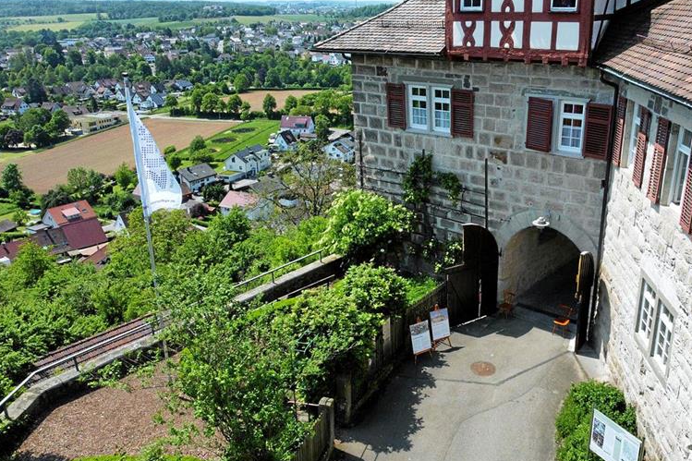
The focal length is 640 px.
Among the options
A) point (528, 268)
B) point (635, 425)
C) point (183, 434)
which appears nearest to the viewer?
point (183, 434)

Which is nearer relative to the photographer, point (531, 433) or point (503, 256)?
point (531, 433)

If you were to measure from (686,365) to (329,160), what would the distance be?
24.0 meters

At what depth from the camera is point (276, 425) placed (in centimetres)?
989

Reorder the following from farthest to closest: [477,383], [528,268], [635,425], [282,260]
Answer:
[282,260] → [528,268] → [477,383] → [635,425]

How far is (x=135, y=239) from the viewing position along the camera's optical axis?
131 ft

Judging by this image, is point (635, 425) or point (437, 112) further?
point (437, 112)

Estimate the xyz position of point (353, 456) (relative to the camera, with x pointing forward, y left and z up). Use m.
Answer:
(11.78, -0.14, -4.19)

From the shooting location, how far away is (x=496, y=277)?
16.5m

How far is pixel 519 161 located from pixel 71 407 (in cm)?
1110

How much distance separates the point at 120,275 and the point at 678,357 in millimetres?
24041

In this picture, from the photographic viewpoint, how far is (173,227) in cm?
4157

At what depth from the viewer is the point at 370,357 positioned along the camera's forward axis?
12.3 m

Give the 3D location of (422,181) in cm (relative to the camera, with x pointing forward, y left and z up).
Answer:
(1682, -203, 129)

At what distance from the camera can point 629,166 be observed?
11871 millimetres

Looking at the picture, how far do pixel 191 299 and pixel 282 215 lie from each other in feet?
79.3

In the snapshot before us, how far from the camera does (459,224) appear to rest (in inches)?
651

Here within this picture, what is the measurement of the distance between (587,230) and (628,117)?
2913 millimetres

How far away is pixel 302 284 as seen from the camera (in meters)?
17.6

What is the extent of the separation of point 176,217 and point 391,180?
27739mm

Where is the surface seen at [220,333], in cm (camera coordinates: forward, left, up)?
(932, 184, -150)

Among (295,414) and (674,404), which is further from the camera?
(295,414)

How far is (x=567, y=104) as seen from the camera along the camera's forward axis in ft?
44.6
